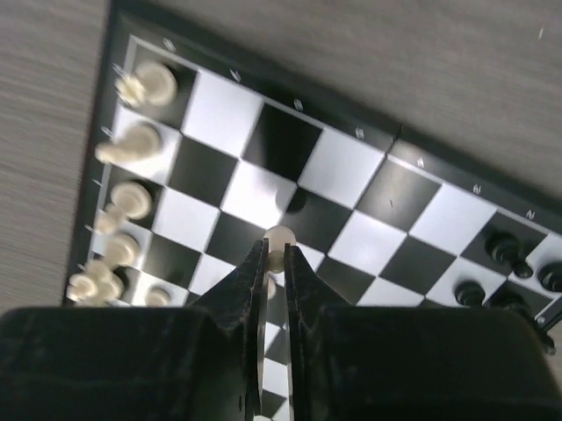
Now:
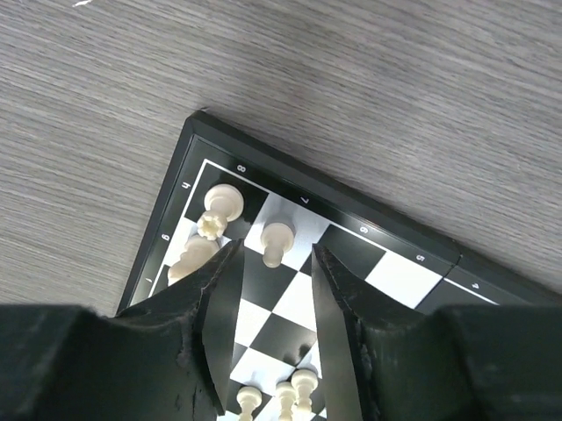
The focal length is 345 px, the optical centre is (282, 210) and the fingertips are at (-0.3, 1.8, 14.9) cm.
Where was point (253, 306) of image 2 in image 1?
[195, 202]
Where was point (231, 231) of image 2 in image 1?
[168, 116]
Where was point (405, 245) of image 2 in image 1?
[341, 118]
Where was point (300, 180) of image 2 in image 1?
[227, 51]
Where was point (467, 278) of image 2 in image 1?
[411, 153]
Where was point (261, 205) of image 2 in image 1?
[192, 83]
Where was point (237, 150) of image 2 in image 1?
[159, 21]
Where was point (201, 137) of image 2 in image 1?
[123, 10]
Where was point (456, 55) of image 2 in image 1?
out of view
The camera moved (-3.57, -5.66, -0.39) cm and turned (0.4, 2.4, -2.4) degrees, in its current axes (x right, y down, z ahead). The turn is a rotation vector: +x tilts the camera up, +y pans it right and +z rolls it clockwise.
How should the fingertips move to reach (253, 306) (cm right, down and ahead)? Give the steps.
Match in image 1: (195, 202)
Lens distortion: small
Corrected for the turn = (195, 202) rotated by (-0.4, -2.4, 2.4) degrees = (180, 200)
Parallax in y = 200 - 306 = -106 px
Pixels from centre = 200 - 210 = -10 px
Depth = (focal length * move down - pixels from centre * move ahead) / parallax = (345 * (-5.66) - (-10) * (-0.39)) / (-106) = (-1952.7 - 3.9) / (-106) = -1956.6 / (-106) = 18.5 cm
Right of the camera = (x - centre x) * depth / focal length = (253 - 282) * 18.5 / 345 = -1.6 cm
Down from the camera = (y - centre y) * depth / focal length = (306 - 210) * 18.5 / 345 = 5.1 cm
Offset = (right, down, depth) - fingertips = (-1.6, 5.1, 18.5) - (-0.3, 1.8, 14.9) = (-1.3, 3.3, 3.6) cm
Would the fingertips close on that exact spot? no
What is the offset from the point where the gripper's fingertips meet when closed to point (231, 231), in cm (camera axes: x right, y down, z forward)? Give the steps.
Match in image 1: (168, 116)
Lens distortion: small
Corrected for the turn = (168, 116) rotated by (-0.4, -2.4, 2.4) degrees = (156, 112)
Parallax in y = 112 - 231 = -119 px
Pixels from centre = 112 - 210 = -98 px
Depth = (focal length * move down - pixels from centre * move ahead) / parallax = (345 * (-5.66) - (-98) * (-0.39)) / (-119) = (-1952.7 - 38.22) / (-119) = -1990.92 / (-119) = 16.7 cm
Right of the camera = (x - centre x) * depth / focal length = (231 - 282) * 16.7 / 345 = -2.5 cm
Down from the camera = (y - centre y) * depth / focal length = (231 - 210) * 16.7 / 345 = 1.0 cm
Offset = (right, down, depth) - fingertips = (-2.5, 1.0, 16.7) - (-0.3, 1.8, 14.9) = (-2.2, -0.8, 1.8) cm
Would the fingertips close on that exact spot? no
